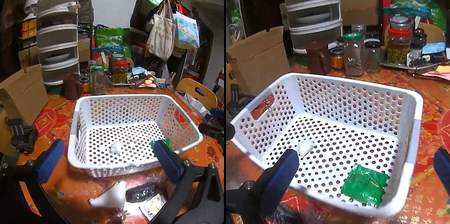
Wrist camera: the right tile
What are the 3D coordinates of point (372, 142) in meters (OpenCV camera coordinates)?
(0.068, 0.064, 0.317)

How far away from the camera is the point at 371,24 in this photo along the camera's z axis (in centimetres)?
88.0

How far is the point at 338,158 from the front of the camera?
12.00 inches

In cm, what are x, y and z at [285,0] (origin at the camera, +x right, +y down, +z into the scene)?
(-24.2, -45.2, 52.0)

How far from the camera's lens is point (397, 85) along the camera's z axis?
47.7 cm

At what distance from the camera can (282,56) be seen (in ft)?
1.890

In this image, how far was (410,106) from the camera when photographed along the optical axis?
246mm

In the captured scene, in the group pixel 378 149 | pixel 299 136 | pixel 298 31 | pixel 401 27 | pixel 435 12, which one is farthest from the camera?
pixel 435 12

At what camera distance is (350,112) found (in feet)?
1.120

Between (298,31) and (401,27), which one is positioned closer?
(401,27)

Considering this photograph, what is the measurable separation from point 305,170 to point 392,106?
20.5 centimetres

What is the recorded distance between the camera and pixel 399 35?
47.9 centimetres

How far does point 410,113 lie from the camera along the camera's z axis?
0.813 ft

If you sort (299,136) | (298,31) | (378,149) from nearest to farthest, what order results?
1. (378,149)
2. (299,136)
3. (298,31)

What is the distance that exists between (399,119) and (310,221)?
25.1 cm

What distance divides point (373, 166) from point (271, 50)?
51.3 centimetres

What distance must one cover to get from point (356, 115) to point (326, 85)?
8.9 centimetres

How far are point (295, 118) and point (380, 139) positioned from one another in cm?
22.2

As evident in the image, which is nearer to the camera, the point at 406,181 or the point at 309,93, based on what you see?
the point at 406,181

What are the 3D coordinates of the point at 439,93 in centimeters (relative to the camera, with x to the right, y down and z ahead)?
(30.8, -5.7, 41.7)

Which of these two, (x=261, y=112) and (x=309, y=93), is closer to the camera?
(x=261, y=112)

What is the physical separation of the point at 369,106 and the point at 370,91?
3.5 cm

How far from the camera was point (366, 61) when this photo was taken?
0.523 metres
